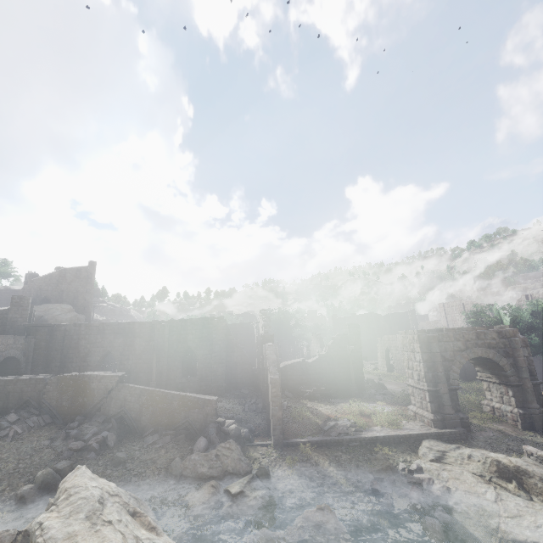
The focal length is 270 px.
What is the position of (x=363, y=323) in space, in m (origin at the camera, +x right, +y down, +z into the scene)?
(23.65, 13.41, 69.75)

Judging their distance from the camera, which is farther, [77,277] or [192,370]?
[77,277]

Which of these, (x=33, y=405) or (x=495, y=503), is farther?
(x=33, y=405)

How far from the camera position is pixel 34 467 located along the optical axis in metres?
13.0

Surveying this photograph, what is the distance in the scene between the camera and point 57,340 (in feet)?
84.0

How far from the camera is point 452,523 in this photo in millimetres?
10906

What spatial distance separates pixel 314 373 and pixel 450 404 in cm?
1268

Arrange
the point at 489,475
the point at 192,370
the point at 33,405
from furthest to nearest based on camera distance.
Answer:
the point at 192,370 → the point at 33,405 → the point at 489,475

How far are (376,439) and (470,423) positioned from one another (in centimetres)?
712

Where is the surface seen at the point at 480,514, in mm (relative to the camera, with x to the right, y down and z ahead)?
(8510, 9890, 11047)

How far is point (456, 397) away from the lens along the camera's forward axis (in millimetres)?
17688

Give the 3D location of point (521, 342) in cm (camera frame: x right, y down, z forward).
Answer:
(1714, 486, 1862)

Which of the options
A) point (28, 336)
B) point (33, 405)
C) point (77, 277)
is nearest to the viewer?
point (33, 405)

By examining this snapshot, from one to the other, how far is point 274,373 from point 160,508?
818 cm

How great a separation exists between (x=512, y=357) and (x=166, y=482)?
73.2 feet

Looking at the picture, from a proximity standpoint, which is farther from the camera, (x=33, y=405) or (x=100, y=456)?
(x=33, y=405)

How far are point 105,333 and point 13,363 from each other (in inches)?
263

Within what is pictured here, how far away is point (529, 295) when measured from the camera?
164ft

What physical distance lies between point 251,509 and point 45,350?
79.7 ft

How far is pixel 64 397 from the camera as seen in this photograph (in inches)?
664

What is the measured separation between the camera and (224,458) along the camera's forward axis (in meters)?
13.7

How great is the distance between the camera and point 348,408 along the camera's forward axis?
65.9ft

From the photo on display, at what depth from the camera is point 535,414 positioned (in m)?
17.1
